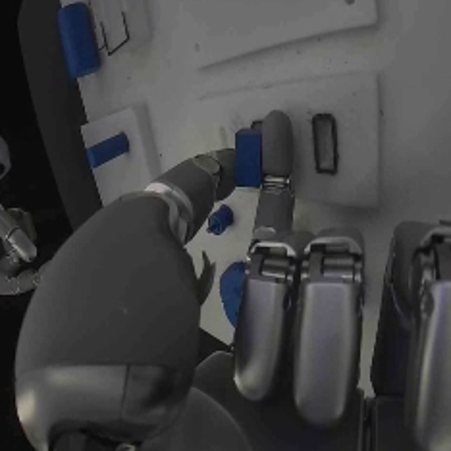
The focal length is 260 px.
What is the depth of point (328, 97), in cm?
10.5
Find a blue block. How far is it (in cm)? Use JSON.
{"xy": [78, 45], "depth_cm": 20.6}
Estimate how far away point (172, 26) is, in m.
0.158
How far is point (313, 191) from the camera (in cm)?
12.8
